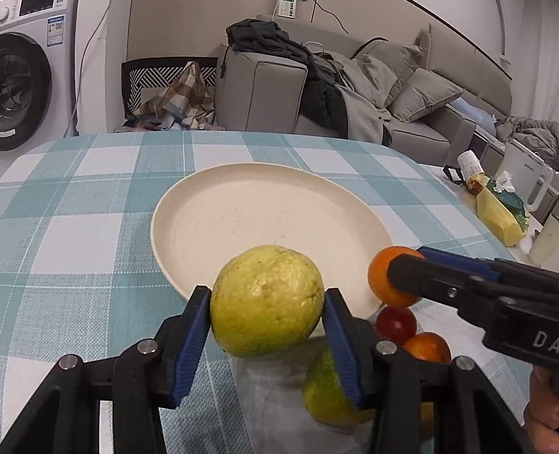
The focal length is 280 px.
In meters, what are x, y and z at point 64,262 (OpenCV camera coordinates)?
(-0.168, 0.029, 0.168)

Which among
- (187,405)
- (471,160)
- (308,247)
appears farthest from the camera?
(471,160)

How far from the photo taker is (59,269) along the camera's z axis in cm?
16.2

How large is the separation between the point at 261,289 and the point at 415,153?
4.474 feet

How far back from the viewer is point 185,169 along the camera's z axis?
0.30 metres

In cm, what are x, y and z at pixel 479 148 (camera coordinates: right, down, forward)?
(119.6, -45.6, 128.9)

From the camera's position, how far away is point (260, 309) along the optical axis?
9.5 cm

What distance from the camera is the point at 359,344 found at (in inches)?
3.24

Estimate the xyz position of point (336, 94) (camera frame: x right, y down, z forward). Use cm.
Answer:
(21.3, -48.4, 92.6)

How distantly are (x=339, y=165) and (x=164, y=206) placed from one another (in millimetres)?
270

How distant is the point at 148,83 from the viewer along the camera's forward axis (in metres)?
1.23

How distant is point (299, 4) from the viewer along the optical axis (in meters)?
1.21

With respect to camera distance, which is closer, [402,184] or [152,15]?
[402,184]

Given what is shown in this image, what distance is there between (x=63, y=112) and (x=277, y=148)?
924 millimetres

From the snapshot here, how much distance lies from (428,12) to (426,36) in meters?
0.24

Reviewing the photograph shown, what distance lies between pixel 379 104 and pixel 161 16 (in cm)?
120.3

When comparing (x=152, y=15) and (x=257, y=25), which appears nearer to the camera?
(x=257, y=25)

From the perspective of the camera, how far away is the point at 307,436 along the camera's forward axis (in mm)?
121

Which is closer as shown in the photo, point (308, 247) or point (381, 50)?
point (308, 247)

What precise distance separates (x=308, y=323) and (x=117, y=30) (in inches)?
51.65

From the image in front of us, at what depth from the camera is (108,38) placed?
0.70 meters

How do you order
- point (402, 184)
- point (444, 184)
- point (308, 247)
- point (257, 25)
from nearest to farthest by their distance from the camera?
point (308, 247) → point (402, 184) → point (444, 184) → point (257, 25)

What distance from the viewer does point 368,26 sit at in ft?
4.62
